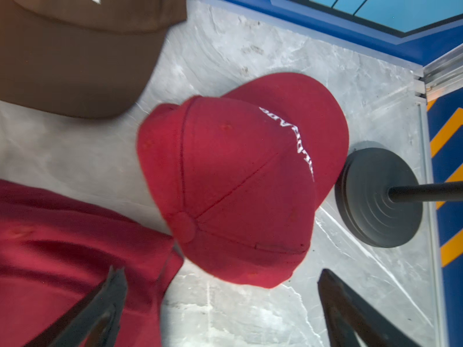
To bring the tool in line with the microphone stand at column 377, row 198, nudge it right.
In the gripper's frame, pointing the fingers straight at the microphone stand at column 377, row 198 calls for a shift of 18.0 centimeters right and 4.2 centimeters down.
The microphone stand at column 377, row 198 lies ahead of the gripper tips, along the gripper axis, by 12.8 centimeters.
